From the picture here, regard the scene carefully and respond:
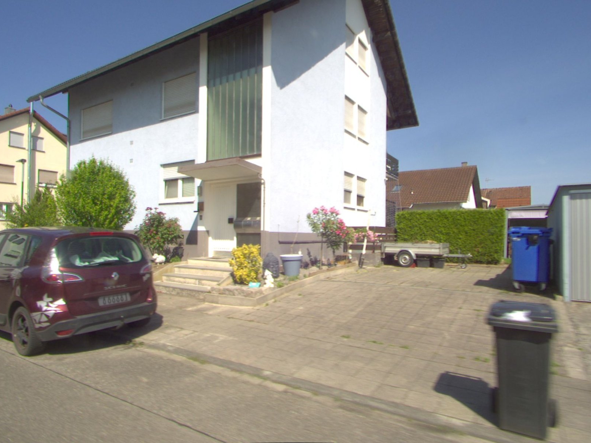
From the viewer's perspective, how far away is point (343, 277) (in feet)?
32.5

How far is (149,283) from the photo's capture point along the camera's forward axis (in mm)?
5414

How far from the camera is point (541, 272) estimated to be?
7.15 metres

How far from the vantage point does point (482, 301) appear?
22.6 ft

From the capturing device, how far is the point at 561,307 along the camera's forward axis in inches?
247

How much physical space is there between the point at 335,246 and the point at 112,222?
6256 mm

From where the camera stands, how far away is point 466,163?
31.7 metres

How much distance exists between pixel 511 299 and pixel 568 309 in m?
0.88

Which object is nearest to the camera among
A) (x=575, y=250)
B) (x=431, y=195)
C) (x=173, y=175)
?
(x=575, y=250)

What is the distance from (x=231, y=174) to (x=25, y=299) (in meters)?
6.15

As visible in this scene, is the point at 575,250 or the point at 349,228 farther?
the point at 349,228

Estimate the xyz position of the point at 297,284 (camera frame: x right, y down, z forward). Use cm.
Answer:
(5, 142, 842)

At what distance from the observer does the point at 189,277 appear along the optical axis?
9.17 meters

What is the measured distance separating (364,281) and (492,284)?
3034mm

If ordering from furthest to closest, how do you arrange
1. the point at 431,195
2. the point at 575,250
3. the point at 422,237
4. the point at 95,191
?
the point at 431,195 → the point at 422,237 → the point at 95,191 → the point at 575,250

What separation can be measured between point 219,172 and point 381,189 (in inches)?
364

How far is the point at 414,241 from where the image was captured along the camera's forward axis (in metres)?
14.0

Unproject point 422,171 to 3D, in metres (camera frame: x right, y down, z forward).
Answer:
(11.49, -4.36, 33.15)

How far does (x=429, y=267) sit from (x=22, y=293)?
11.2 metres

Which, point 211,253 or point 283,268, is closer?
point 283,268

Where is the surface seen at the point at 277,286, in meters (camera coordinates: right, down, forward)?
(-0.40, 1.40, 8.03)

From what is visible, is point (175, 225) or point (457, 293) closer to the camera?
point (457, 293)

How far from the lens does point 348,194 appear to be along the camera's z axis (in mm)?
14267
